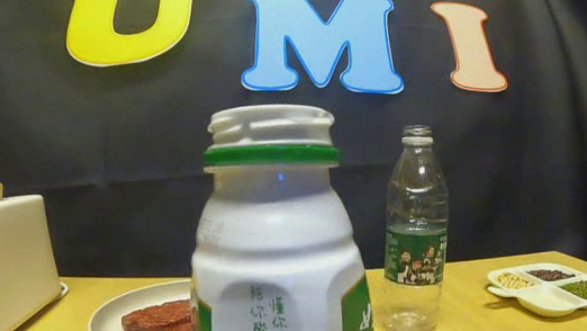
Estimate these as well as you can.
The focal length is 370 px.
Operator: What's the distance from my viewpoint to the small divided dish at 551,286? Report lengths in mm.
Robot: 373 millimetres
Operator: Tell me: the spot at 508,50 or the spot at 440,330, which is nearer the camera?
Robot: the spot at 440,330
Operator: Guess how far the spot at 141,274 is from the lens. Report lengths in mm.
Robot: 631 millimetres
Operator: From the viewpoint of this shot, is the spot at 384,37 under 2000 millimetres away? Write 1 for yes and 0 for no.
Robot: 1
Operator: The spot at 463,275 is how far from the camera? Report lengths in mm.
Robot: 511 millimetres
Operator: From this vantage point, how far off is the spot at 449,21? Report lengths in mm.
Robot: 775 millimetres
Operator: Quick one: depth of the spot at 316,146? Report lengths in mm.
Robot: 99 millimetres
